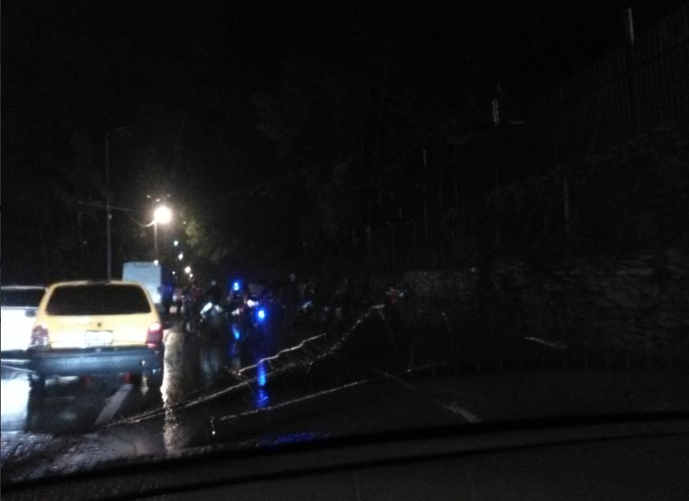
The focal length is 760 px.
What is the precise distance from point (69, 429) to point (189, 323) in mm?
14337

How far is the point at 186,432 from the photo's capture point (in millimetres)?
6125

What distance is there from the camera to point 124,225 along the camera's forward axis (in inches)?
1543

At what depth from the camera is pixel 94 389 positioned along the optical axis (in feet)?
33.6

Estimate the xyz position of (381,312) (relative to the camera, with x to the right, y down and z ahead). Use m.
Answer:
(0.78, 1.30, 15.73)

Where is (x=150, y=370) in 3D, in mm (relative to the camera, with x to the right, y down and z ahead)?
(-2680, 1656, 10438)

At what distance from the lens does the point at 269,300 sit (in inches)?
714

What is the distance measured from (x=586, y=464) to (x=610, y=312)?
20.9 ft

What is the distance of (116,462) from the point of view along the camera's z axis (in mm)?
4594

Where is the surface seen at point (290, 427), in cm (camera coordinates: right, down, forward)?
(-39, 127, 542)

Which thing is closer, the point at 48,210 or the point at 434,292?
the point at 434,292

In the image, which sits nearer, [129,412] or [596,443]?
[596,443]

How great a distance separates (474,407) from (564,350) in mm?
4177

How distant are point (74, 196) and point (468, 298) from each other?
23.4 metres

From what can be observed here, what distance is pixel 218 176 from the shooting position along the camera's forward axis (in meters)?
32.8

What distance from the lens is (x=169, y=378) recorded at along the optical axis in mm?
11648

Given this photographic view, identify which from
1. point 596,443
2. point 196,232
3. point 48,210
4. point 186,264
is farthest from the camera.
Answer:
point 186,264

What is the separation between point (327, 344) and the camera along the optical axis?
14844 millimetres

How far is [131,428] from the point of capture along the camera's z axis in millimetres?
6602

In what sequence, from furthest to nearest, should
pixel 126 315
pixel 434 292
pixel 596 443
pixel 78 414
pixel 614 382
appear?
1. pixel 434 292
2. pixel 126 315
3. pixel 78 414
4. pixel 614 382
5. pixel 596 443

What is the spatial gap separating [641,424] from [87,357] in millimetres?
7125

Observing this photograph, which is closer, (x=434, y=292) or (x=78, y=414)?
(x=78, y=414)

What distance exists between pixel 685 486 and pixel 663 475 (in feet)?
0.45
